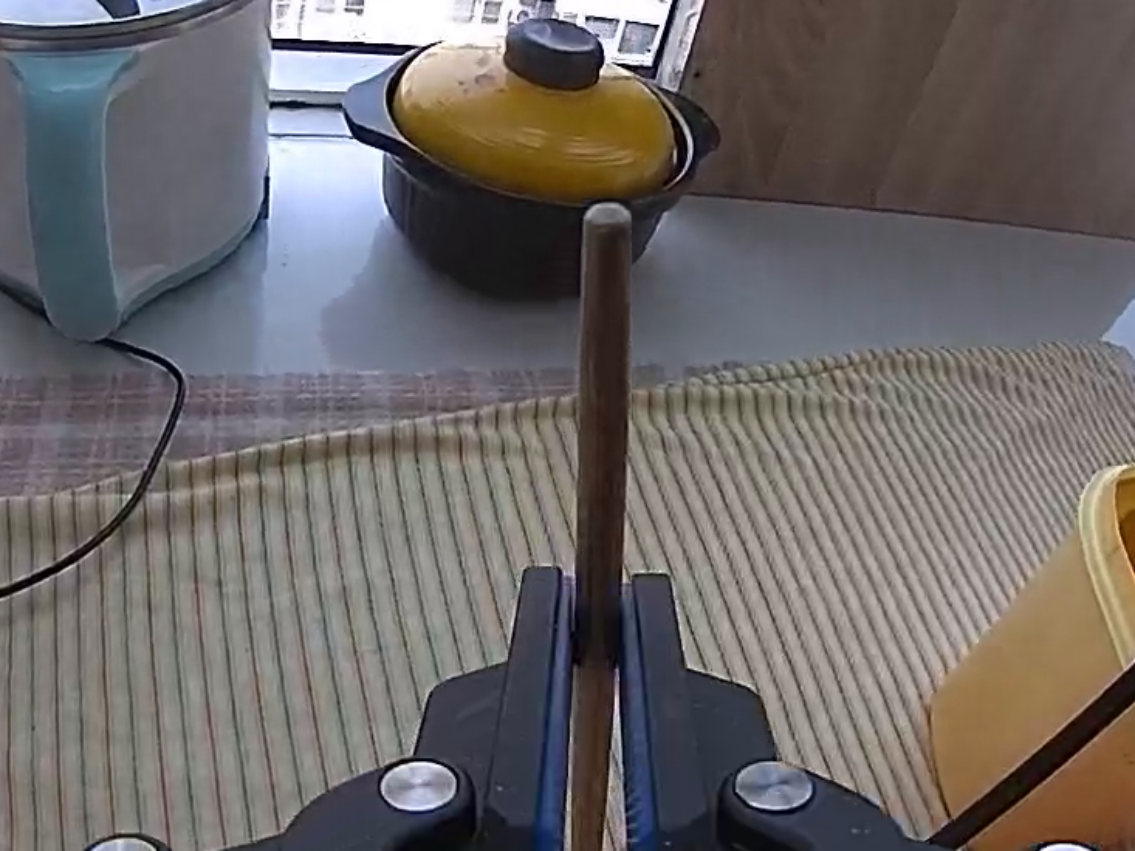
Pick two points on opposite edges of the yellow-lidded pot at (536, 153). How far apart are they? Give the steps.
Physical size ≈ 15.5 cm
Opposite edges: (397, 227), (654, 83)
Size in pixels = sqrt((654 - 397)^2 + (227 - 83)^2) = 295 px
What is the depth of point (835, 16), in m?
0.540
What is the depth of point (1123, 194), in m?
0.716
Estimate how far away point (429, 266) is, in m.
0.496
